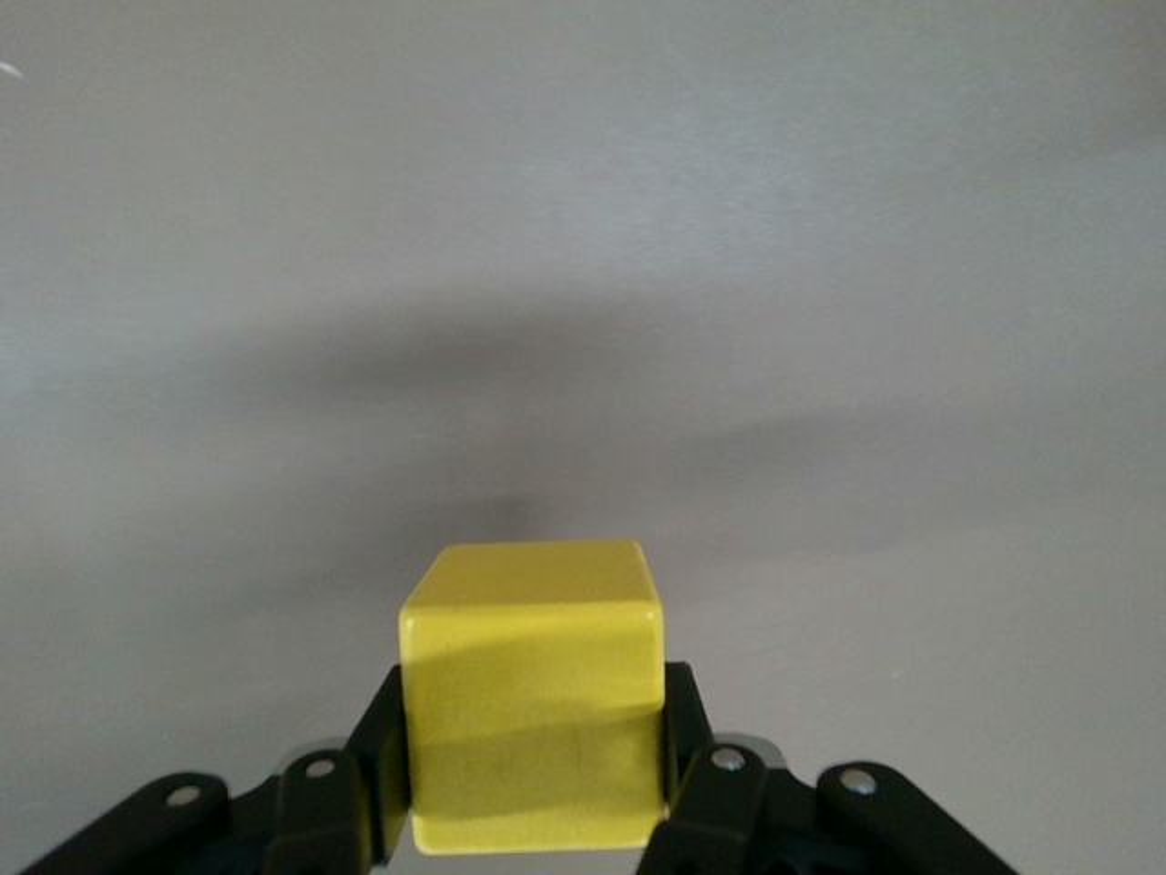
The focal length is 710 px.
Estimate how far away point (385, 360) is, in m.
0.25
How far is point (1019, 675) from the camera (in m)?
0.28
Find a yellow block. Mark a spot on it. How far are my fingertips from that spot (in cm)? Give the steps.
Where the fingertips would meet: pixel (541, 697), depth ≈ 16.4 cm
Yellow block: pixel (532, 642), depth ≈ 13.6 cm
Forward = object depth − fingertip depth = 13.6 − 16.4 = -2.8 cm
Right of the fingertips ≈ 0.0 cm
Down from the fingertips ≈ -2.1 cm
Straight-line distance = √(forward² + right² + down²) = √((-2.8)² + 0.0² + (-2.1)²) = 3.5 cm
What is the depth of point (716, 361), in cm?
25.3
